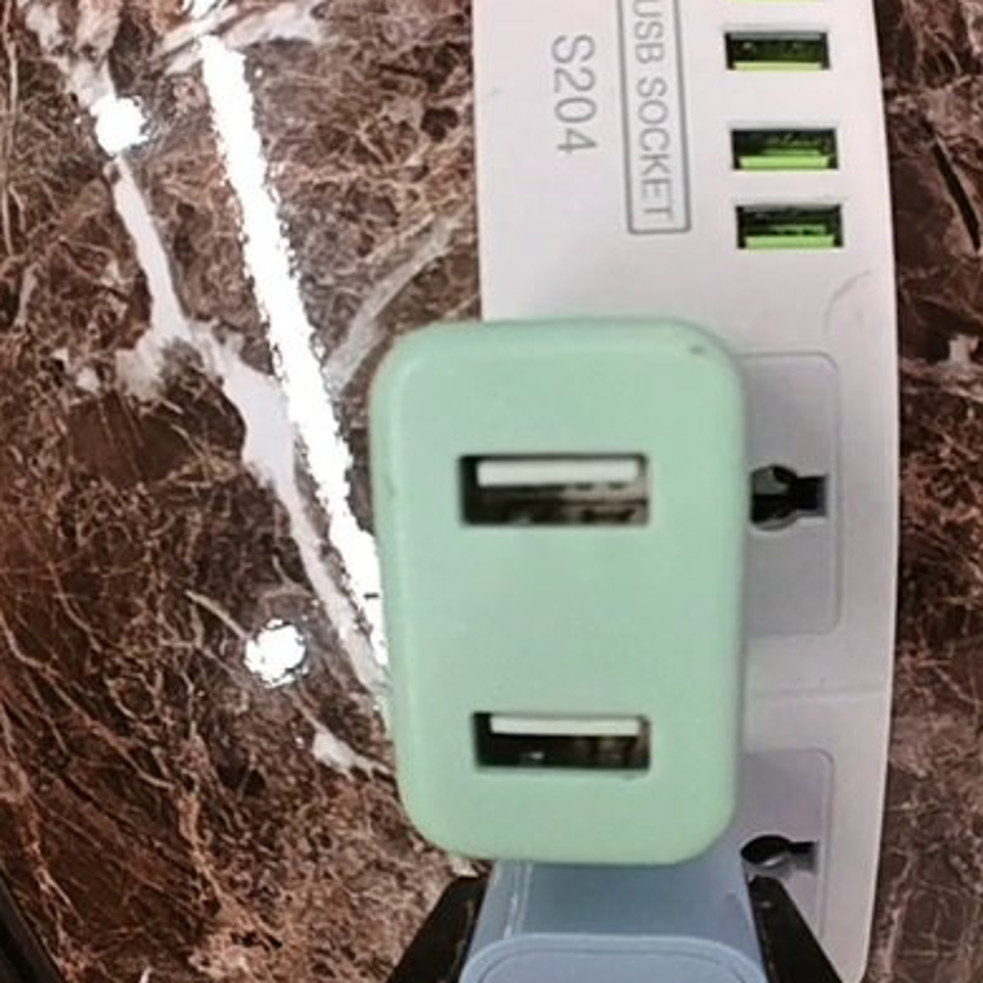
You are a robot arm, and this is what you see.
Verify: width of the mint-green USB charger located at (560, 462) > 10 millimetres? (yes/no)

Yes

distance from the mint-green USB charger located at (560, 462) to the white power strip located at (681, 142) in millimeters? Digits only.

55

Depth estimate for the mint-green USB charger located at (560, 462), please. (in millimeters) Digits only.

55

In this picture, how far from the camera is the white power strip located at (681, 142) in millimeters? Digits only.

94

